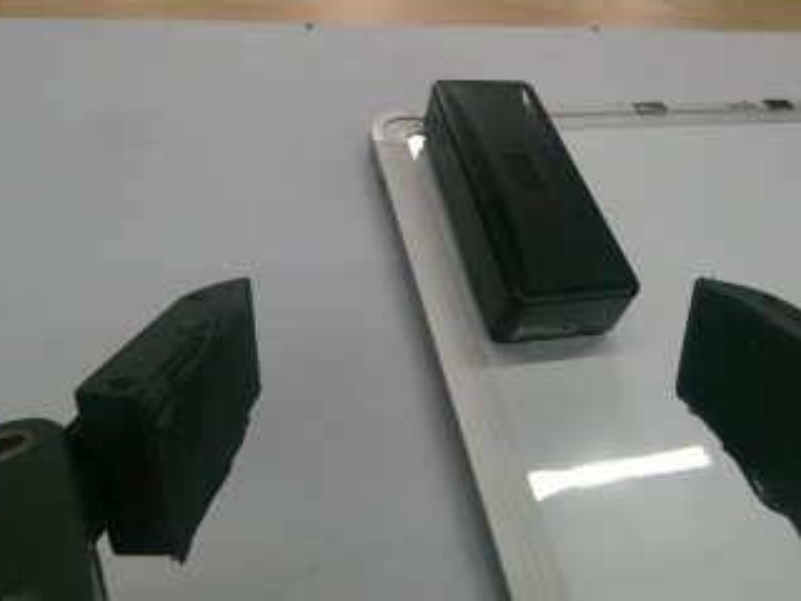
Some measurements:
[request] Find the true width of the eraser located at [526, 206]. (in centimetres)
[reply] 5.4 centimetres
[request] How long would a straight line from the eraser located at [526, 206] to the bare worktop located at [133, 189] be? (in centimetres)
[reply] 16.6 centimetres
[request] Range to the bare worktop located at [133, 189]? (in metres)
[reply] 0.234 metres
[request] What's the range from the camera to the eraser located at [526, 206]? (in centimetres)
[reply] 20.2 centimetres
